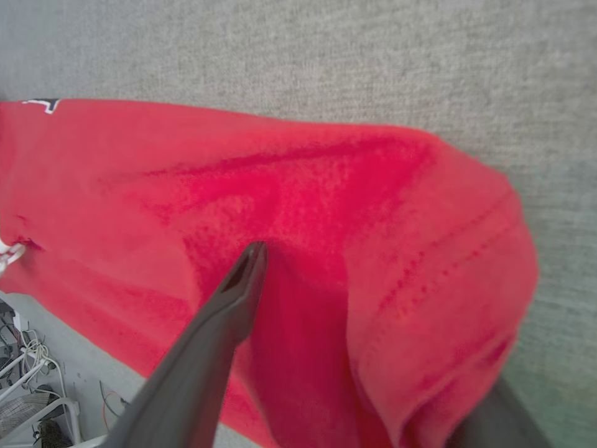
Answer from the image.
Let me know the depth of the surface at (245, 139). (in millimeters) 102 millimeters.
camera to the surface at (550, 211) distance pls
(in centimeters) 6.4 centimeters.
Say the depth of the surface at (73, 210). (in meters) 0.176 meters.
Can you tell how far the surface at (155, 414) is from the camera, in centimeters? 5.6 centimeters.
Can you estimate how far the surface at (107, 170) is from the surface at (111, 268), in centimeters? 5.3 centimeters.
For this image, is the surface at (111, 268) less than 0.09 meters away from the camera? No.
